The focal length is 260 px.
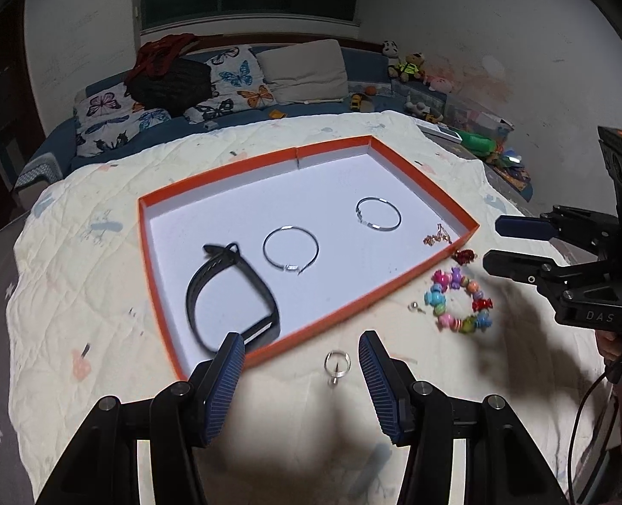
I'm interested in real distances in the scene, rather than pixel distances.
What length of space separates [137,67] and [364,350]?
81.06 inches

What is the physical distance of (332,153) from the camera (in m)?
0.378

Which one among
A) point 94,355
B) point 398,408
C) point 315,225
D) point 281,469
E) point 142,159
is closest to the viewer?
point 398,408

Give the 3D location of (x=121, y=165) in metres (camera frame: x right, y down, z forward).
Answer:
(-0.321, -0.156, 0.349)

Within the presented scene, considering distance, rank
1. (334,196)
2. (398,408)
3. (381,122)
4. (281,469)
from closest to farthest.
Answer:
1. (398,408)
2. (281,469)
3. (334,196)
4. (381,122)

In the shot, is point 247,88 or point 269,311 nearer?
point 269,311

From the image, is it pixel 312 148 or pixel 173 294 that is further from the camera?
pixel 312 148

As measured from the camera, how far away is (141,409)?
0.206 feet

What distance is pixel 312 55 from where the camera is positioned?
1673 mm

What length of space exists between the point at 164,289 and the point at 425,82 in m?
2.619

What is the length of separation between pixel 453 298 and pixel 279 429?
210mm

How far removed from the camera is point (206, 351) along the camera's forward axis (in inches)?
7.66

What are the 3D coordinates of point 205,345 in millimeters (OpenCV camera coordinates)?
(-88, 77, 196)

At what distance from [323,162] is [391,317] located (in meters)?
0.250

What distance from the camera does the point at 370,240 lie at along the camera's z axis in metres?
0.288

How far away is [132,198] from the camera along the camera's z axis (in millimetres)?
303

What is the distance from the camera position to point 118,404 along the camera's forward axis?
5.9 cm

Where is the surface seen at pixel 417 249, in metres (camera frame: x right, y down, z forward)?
(0.123, -0.005, 0.288)

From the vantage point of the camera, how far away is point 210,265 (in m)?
0.242

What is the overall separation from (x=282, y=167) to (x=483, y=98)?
7.167 feet

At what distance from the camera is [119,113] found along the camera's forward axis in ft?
4.004

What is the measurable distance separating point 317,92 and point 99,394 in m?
2.178
